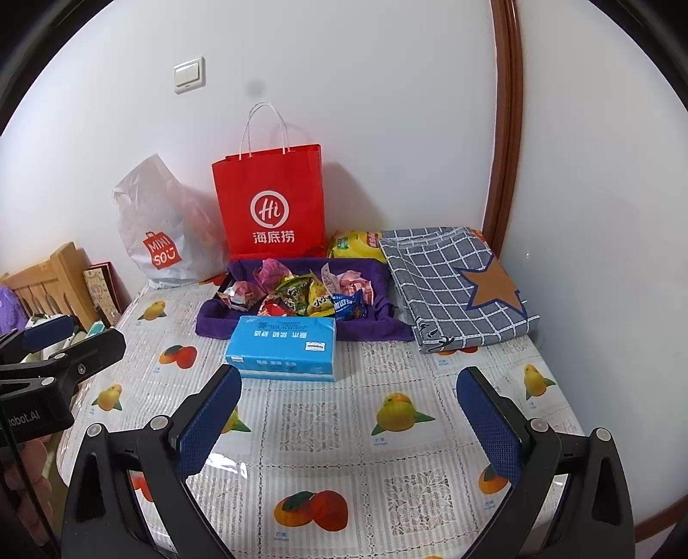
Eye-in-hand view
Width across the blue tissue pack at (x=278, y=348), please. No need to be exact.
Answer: Around 9 cm
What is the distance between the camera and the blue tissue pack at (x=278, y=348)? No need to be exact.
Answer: Around 35 cm
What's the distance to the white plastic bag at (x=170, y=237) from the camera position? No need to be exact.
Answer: Around 47 cm
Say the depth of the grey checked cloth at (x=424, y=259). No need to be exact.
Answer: Around 58 cm
